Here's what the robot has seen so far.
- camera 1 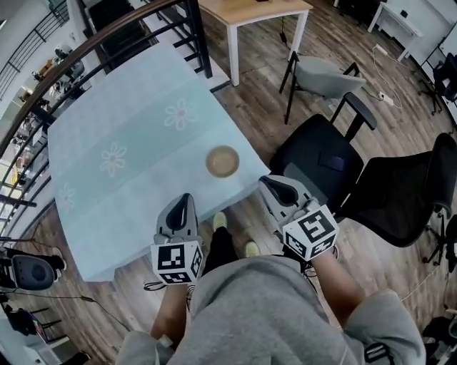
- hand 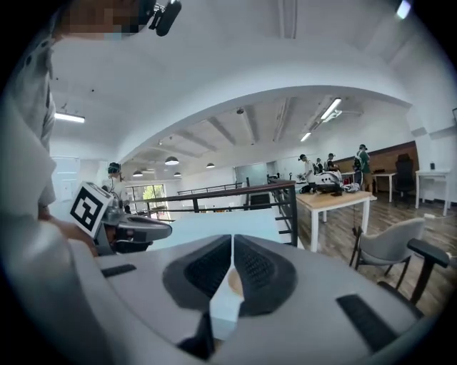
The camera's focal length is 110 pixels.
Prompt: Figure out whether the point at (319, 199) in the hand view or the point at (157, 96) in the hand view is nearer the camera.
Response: point at (319, 199) in the hand view

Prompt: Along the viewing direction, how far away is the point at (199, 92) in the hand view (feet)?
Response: 4.5

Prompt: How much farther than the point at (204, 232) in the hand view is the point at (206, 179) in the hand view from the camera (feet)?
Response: 19.9

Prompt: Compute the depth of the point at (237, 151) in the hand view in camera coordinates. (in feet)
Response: 21.4

